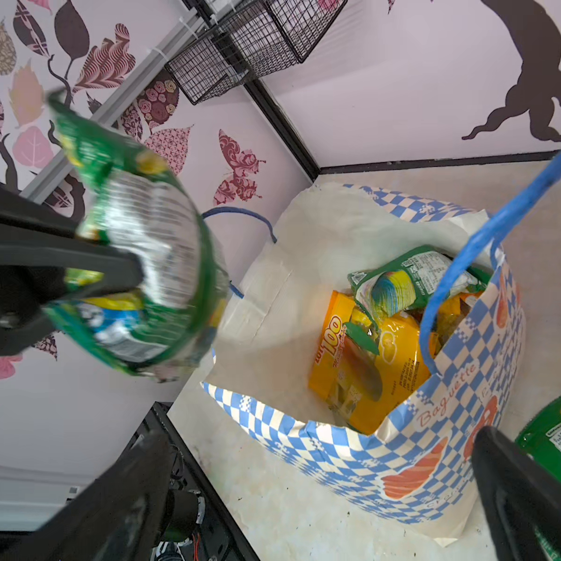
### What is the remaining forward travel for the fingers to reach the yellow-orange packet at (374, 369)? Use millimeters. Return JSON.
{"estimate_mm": 232}

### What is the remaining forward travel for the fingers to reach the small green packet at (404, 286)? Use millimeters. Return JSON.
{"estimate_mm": 249}

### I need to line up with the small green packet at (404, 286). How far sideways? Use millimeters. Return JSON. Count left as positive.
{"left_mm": -91}

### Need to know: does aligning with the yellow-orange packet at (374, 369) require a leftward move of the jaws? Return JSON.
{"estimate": false}

